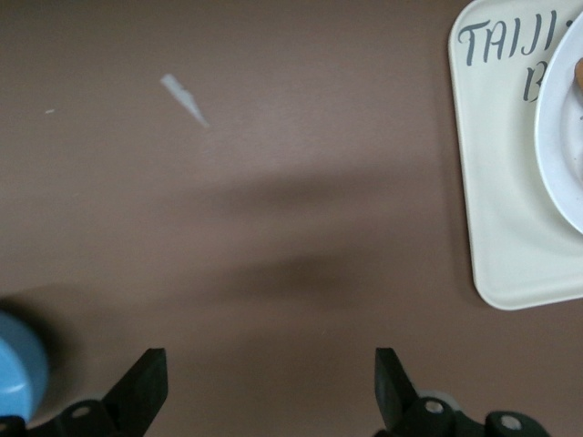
| claw tip to the plate seen at column 559, row 105 distance (cm) | 31 |
